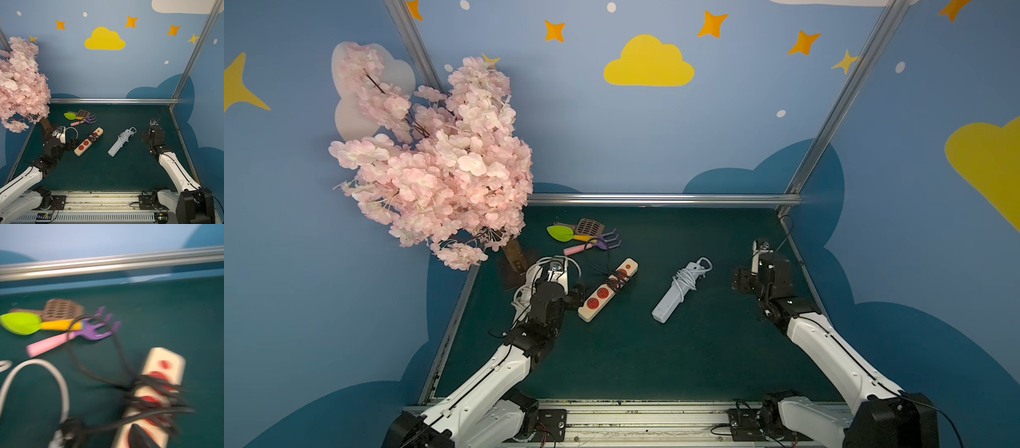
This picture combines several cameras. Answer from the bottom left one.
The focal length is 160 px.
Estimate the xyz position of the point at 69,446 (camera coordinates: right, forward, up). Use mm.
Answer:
(-55, 205, -133)

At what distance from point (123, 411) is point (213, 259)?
0.491m

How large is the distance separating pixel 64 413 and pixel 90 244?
0.403 metres

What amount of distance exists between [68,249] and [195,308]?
1.148 feet

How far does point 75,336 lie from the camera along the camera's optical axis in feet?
1.142

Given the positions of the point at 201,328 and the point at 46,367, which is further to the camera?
the point at 201,328

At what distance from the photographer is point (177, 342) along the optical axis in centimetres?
39.5

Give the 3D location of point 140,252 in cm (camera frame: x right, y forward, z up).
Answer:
(7.5, 52.8, 23.1)

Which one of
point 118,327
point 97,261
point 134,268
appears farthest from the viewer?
point 134,268

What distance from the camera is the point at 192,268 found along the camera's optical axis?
59.9 centimetres

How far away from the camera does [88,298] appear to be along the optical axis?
0.445 meters

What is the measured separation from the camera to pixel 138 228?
48.1 centimetres

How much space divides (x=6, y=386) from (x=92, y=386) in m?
0.150

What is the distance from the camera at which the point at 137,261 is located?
1.553 feet

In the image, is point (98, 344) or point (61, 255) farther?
point (61, 255)

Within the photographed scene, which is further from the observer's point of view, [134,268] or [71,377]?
[134,268]

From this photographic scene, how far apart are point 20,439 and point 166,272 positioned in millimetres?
565

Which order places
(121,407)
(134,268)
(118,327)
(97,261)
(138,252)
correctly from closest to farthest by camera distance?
(121,407), (118,327), (97,261), (134,268), (138,252)

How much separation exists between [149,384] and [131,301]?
0.889 ft

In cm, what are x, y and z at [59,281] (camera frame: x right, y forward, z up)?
(-15.5, 46.3, 15.0)

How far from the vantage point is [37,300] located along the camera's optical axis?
407 mm

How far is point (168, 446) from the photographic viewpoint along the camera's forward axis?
260 mm

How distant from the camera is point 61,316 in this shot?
0.368m
